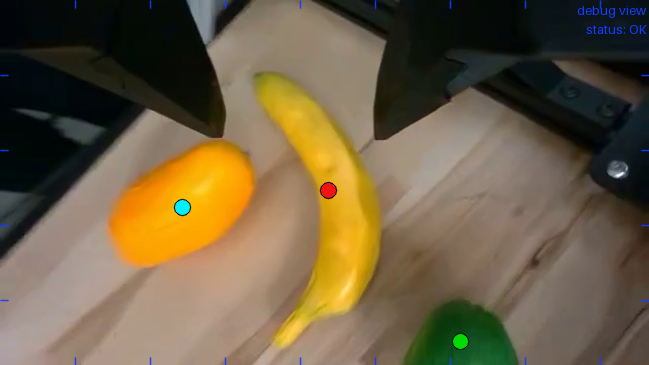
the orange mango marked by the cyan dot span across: 6.0 cm.
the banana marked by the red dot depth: 19.9 cm.
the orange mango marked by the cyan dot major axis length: 9.9 cm.
